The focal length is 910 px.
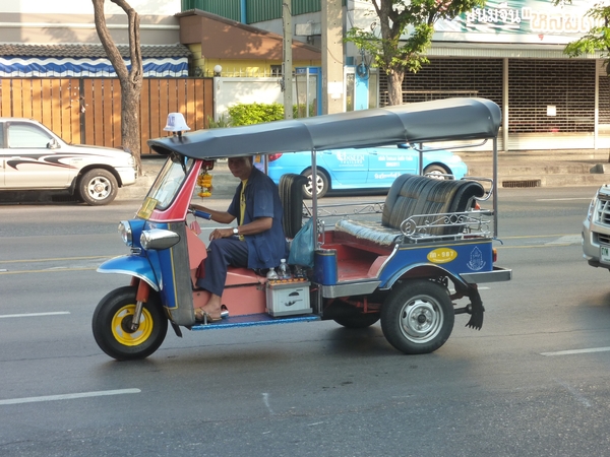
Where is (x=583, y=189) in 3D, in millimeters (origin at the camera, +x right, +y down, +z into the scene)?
(6809, -959, 22250)

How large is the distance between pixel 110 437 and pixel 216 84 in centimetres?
2205

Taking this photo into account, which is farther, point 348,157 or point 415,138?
point 348,157

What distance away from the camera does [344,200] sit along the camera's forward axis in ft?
64.9

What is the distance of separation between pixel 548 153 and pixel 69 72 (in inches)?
606

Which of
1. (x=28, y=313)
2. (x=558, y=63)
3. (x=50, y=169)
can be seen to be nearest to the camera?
(x=28, y=313)

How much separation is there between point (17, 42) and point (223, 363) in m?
24.6

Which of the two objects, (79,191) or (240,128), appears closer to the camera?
(240,128)

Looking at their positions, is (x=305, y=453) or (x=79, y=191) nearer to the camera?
(x=305, y=453)

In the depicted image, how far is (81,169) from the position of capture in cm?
1823

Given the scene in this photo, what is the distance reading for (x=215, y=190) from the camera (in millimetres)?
21000

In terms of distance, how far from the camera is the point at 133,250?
6.95 metres

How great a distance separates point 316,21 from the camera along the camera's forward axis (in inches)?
1131

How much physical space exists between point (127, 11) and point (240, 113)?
229 inches

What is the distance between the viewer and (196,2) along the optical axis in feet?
126

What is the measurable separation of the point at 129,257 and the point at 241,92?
20.8 metres

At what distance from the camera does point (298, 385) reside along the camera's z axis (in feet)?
21.0

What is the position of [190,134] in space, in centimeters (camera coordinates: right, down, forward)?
(-88, -73, 702)

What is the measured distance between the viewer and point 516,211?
16984mm

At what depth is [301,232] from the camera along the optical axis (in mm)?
7094

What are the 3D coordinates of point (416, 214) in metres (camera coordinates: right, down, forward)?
(0.93, -0.11, 7.61)

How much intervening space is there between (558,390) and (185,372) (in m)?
2.68

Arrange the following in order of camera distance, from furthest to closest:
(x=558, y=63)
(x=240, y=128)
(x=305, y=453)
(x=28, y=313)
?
(x=558, y=63) > (x=28, y=313) > (x=240, y=128) > (x=305, y=453)
